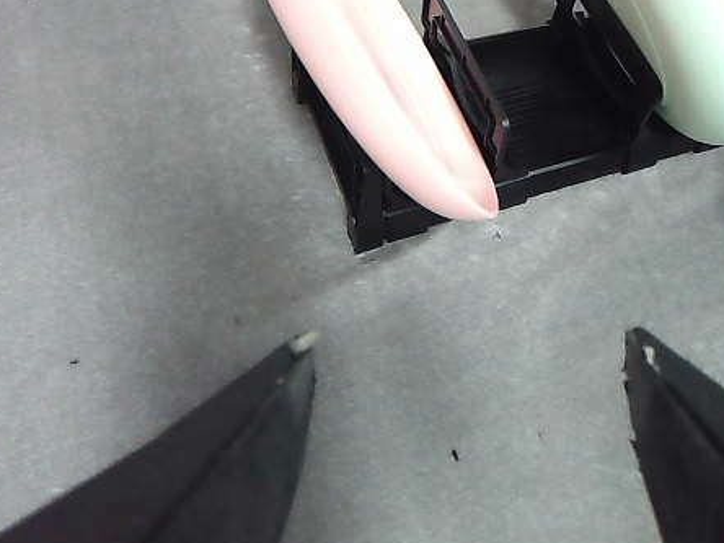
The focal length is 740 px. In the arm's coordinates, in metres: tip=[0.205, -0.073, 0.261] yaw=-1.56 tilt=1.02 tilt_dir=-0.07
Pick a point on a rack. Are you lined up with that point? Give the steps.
Rack: at (589, 105)
Where the gripper would land, going straight down: below the picture
Gap right in the picture ≈ 0.105 m
Gap up in the picture ≈ 0.271 m
Picture right, in the arm's axes = (cos(yaw), sin(yaw)) = (cos(-1.56), sin(-1.56)) = (0.011, -1.000)
Picture up, in the arm's axes = (-sin(yaw), cos(yaw)) = (1.000, 0.011)
Move = gap right × picture right + gap up × picture up = 0.105 × (0.011, -1.000) + 0.271 × (1.000, 0.011) = (0.272, -0.102) m
Target = tip + move = (0.205, -0.073) + (0.272, -0.102) = (0.477, -0.175) m
Length of the move = √(0.272² + (-0.102)²) = 0.290 m
Lined up (within 0.02 m)? 0.290 ≥ 0.02, so no
